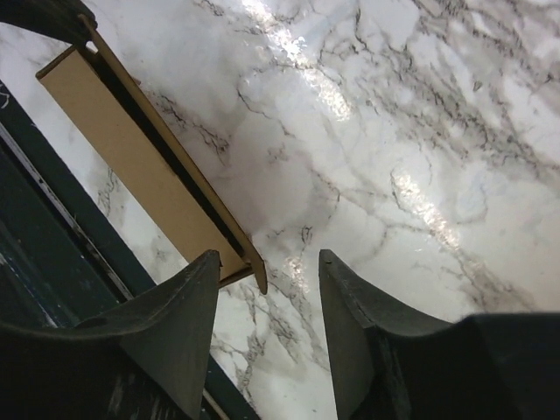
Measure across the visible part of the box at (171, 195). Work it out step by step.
Real size: about 13.1 cm
Edge pixels: (65, 51), (235, 281)
Size in the image = sqrt((235 - 65)^2 + (281 - 51)^2) = 286 px
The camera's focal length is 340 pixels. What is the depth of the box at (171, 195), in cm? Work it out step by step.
Distance from the camera = focal length * real size / size in the image = 340 * 13.1 / 286 = 15.6 cm
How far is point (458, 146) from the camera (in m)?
0.230
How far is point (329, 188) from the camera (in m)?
0.247
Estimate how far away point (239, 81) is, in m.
0.248
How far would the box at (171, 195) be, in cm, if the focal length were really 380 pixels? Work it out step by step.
Distance from the camera = focal length * real size / size in the image = 380 * 13.1 / 286 = 17.4 cm
